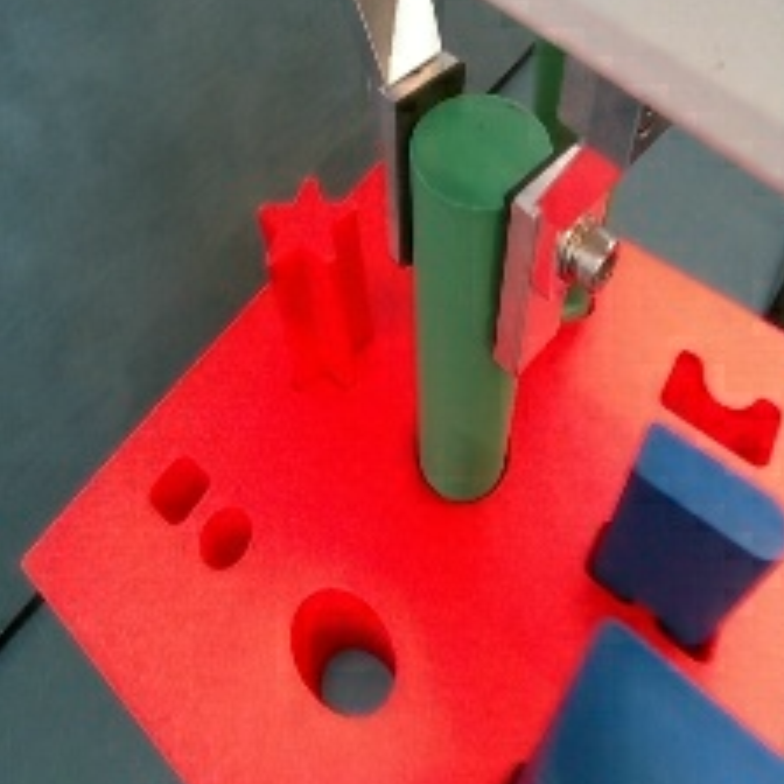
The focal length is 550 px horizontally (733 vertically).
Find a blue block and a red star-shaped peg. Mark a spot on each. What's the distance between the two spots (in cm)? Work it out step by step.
Blue block: at (698, 523), depth ≈ 13.9 cm
Red star-shaped peg: at (320, 271), depth ≈ 18.5 cm
Gap across the image ≈ 11.9 cm
Depth gap = 18.5 - 13.9 = 4.6 cm
Total distance = sqrt(gap across the image^2 + depth gap^2) = sqrt(11.9^2 + 4.6^2) = 12.8 cm
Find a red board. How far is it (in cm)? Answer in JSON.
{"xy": [243, 435], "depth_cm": 21.2}
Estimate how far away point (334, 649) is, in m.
0.213
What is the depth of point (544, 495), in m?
0.197
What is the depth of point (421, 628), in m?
0.177
